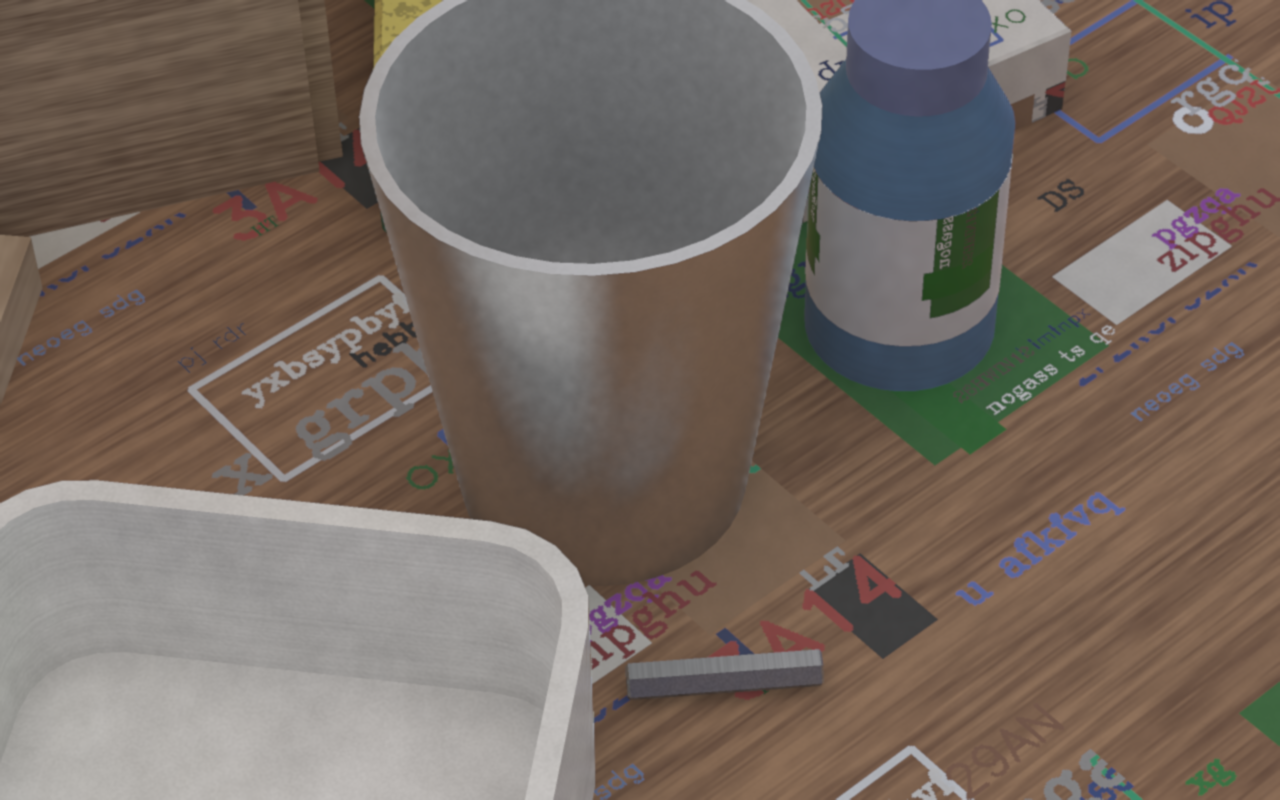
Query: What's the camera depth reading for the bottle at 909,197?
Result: 65.9 centimeters.
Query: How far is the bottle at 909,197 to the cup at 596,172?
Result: 6.7 centimeters.
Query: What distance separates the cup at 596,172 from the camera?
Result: 66.9 centimeters.
